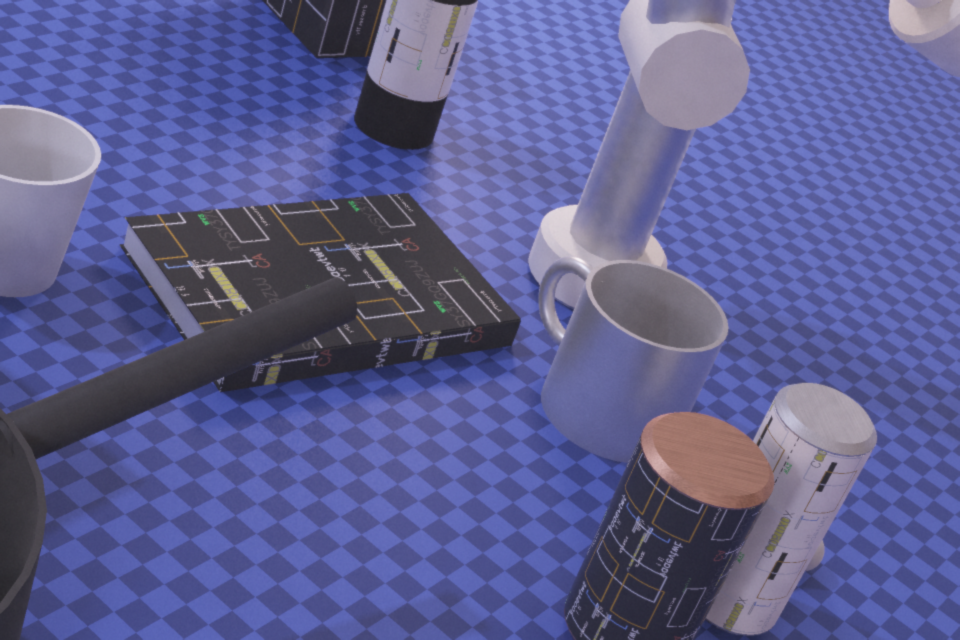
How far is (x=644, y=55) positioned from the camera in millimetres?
969

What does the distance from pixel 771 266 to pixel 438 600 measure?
476 mm

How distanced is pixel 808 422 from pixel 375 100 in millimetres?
476

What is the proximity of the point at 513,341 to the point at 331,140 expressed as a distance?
233 millimetres

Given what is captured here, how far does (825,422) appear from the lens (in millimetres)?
795

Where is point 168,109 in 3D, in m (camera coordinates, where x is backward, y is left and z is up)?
(-1.118, 0.211, 0.143)

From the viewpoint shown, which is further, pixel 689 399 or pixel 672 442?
pixel 689 399

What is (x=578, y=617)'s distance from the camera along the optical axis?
81.0 cm

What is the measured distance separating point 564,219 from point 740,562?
325 mm

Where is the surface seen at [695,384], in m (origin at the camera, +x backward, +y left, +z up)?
(-0.931, -0.122, -0.036)

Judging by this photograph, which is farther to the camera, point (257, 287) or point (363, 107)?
point (363, 107)

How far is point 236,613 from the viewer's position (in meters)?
0.767

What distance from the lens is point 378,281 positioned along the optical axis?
987 mm

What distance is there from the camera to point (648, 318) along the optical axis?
0.990 m

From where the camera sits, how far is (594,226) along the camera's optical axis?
1.050 m

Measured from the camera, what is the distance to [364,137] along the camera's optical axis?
116.6 centimetres

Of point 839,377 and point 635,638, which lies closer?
point 635,638

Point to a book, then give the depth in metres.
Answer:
(307, 249), 0.992 metres
